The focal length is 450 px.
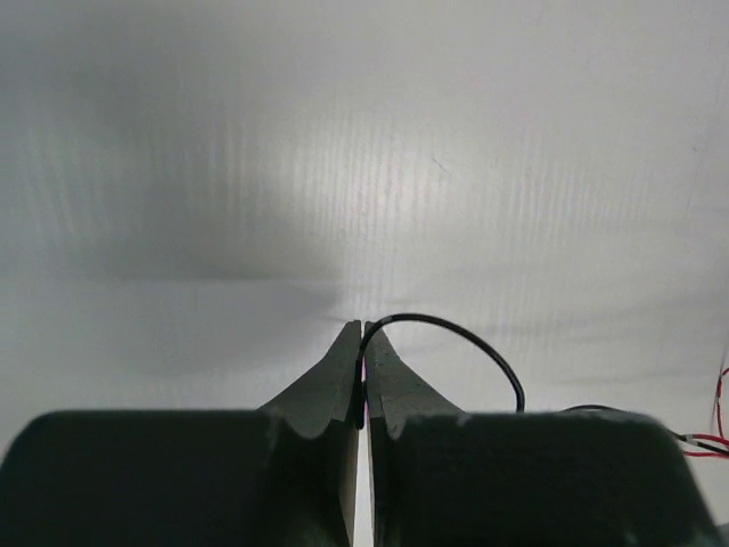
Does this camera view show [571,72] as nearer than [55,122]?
No

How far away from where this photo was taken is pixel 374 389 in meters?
0.090

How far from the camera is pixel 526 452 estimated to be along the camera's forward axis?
0.104 feet

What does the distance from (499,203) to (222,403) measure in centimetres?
13.0

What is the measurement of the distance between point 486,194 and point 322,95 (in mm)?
71

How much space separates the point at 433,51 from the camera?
0.152 meters

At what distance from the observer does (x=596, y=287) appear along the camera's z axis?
0.639 feet

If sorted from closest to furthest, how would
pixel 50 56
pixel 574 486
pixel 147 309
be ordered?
pixel 574 486 → pixel 50 56 → pixel 147 309

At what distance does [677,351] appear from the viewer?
0.713 feet

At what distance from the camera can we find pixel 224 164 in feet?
0.481

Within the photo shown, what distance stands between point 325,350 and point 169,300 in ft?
0.192

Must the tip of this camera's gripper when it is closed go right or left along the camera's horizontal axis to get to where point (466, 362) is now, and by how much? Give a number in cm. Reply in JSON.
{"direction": "right", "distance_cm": 5.2}

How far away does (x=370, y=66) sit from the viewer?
0.148 m

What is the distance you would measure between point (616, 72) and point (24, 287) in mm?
225

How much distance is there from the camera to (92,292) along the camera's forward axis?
0.148 meters

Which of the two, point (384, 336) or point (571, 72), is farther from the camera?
point (571, 72)

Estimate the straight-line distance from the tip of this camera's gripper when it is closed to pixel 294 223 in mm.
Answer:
42

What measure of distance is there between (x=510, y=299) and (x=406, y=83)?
95 mm

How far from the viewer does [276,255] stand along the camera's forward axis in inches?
6.23

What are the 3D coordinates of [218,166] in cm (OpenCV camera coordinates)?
(-4.2, -3.8, 14.6)

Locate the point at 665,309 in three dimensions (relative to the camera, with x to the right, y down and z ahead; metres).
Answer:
(0.152, 0.012, 0.208)

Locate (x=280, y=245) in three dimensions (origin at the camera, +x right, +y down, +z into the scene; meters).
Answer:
(-0.024, -0.014, 0.158)

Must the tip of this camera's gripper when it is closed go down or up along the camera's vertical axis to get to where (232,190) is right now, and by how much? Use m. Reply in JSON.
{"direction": "up", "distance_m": 0.048}

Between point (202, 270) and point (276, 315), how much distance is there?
0.030m

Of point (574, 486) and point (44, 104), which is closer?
point (574, 486)

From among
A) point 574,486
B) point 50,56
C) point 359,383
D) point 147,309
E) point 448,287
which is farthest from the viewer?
point 448,287

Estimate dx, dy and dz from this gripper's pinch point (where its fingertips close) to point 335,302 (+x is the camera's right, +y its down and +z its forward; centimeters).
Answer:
(-0.3, -1.0, 1.8)
